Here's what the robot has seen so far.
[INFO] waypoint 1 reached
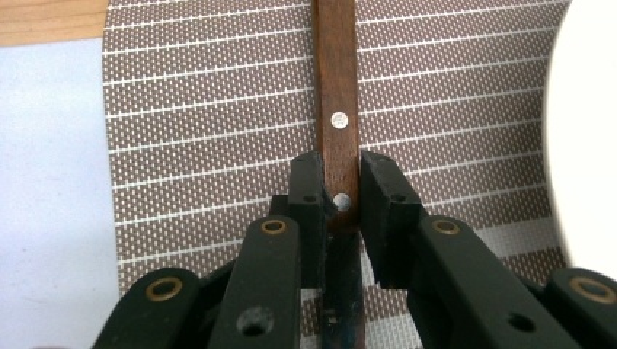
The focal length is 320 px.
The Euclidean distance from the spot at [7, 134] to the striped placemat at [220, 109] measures 7.8cm.
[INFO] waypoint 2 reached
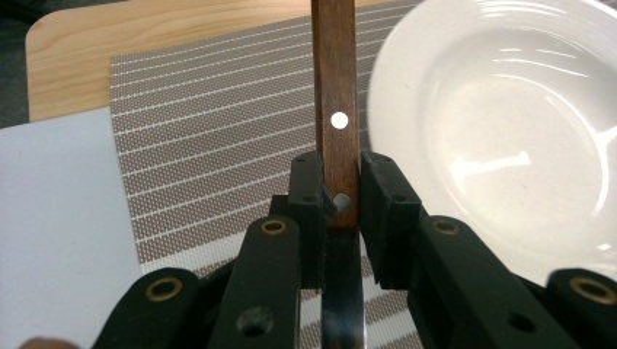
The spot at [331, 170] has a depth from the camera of 9.7cm.
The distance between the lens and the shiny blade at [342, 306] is 9.1cm.
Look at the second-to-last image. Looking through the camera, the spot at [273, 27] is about 13.1cm away.
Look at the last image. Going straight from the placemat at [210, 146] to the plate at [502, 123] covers 18.7cm.
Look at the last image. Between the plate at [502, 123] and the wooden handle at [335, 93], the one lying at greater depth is the plate.
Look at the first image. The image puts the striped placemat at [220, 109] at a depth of 12.1cm.
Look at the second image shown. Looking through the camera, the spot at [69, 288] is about 15.9cm away.
